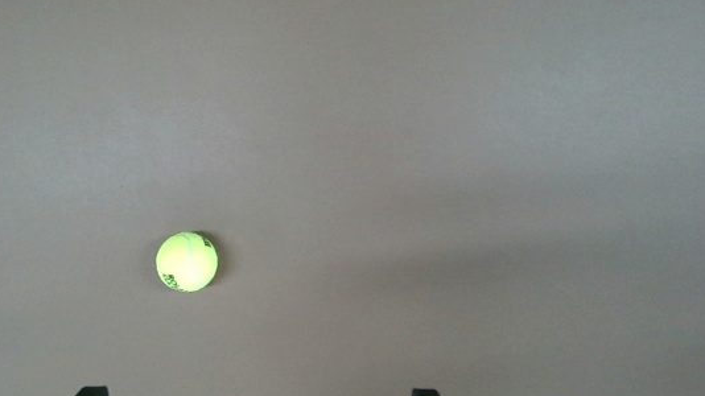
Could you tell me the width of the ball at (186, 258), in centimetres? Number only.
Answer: 6.8
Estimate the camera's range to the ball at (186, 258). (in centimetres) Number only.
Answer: 57.5
